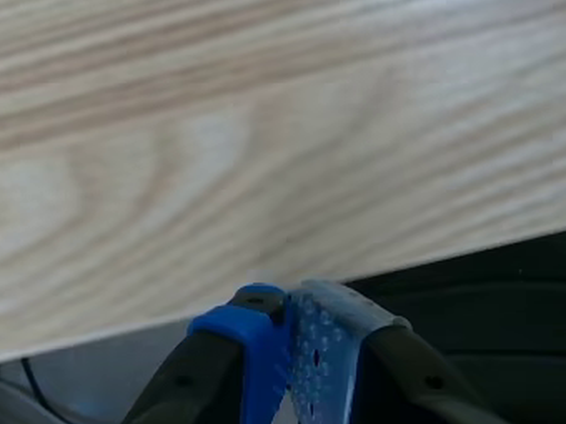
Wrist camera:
Input: the spot at pixel (218, 399) further than 0.06 m from cam
A: Yes B: No
Output: A
Input: In this image, is the spot at pixel (232, 359) over 0.08 m away from the camera?
A: No B: Yes
Output: B
Input: Depth to the spot at pixel (89, 293), please.
A: 0.23 m B: 0.12 m
Output: B
Input: So how far is the spot at pixel (77, 389) from the spot at pixel (548, 218)?
A: 1.52 m B: 0.82 m
Output: B
